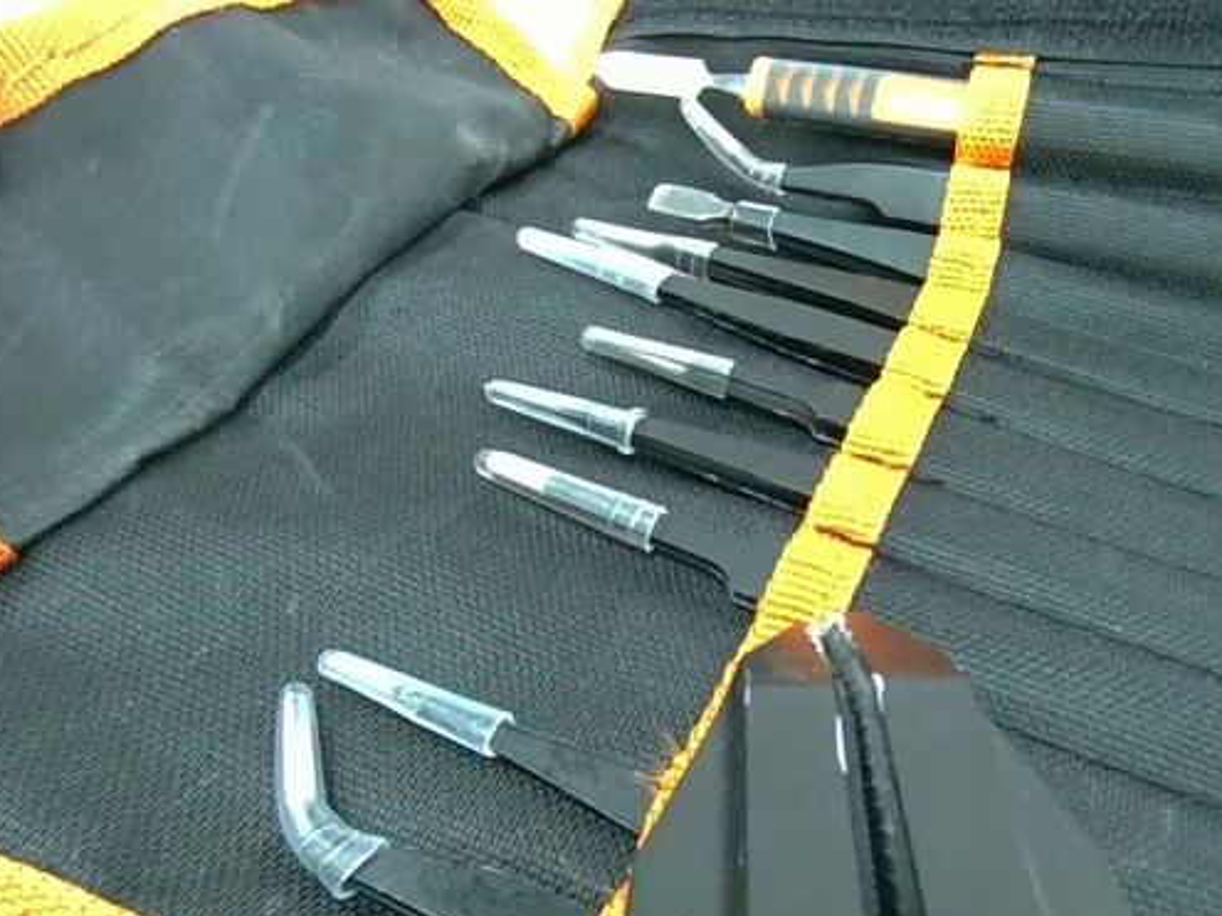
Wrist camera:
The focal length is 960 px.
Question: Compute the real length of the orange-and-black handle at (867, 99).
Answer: The actual length of the orange-and-black handle at (867, 99) is close to 38 mm.

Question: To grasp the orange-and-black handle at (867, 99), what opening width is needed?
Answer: The width across the orange-and-black handle at (867, 99) works out to 10 mm.

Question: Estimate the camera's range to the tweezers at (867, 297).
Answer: The distance from the camera to the tweezers at (867, 297) is 146 mm.

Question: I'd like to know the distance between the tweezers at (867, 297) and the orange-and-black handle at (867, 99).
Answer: As the crow flies, the tweezers at (867, 297) to the orange-and-black handle at (867, 99) is 41 mm.

